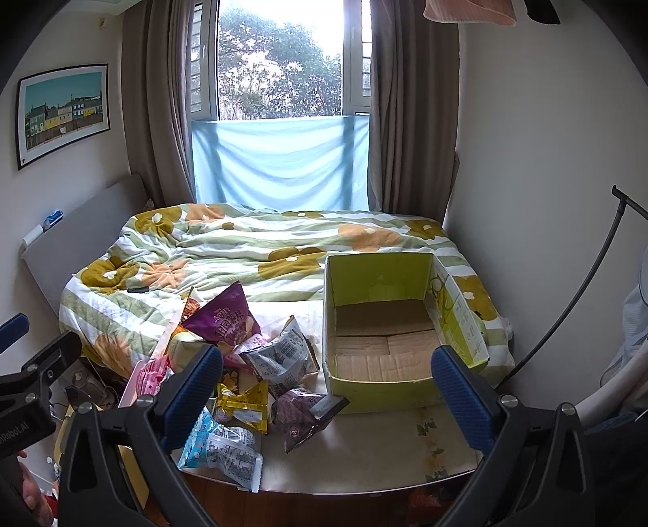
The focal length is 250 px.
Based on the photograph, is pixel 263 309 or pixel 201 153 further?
pixel 201 153

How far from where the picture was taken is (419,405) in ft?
1.136

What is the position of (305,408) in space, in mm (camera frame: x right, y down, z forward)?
(-26, 183, 307)

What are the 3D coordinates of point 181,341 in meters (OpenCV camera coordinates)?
(-0.265, 0.122, 0.392)

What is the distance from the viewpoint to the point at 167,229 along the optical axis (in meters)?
1.162

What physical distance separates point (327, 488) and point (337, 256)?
0.444 metres

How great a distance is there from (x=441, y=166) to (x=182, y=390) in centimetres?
168.2

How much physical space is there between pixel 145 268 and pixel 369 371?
3.622 feet

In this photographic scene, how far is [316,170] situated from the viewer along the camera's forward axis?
1.571 m

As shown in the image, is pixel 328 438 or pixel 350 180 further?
pixel 350 180

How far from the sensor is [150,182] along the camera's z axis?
1331mm

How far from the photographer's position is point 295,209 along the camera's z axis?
5.642ft

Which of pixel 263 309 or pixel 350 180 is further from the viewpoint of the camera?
pixel 350 180

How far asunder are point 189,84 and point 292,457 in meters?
1.881

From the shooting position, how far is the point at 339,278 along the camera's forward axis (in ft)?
1.792

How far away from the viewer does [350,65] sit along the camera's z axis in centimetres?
115.8

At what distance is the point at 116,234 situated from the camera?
1.050 metres
